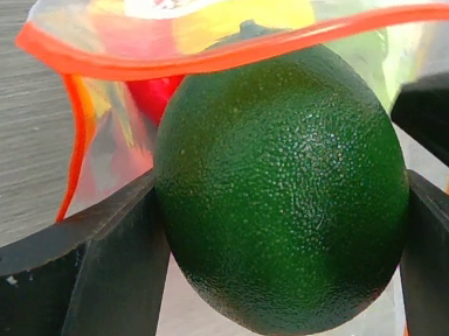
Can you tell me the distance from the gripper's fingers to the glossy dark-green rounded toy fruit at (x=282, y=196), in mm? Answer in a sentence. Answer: The fingertips are 50 millimetres from the glossy dark-green rounded toy fruit at (x=282, y=196).
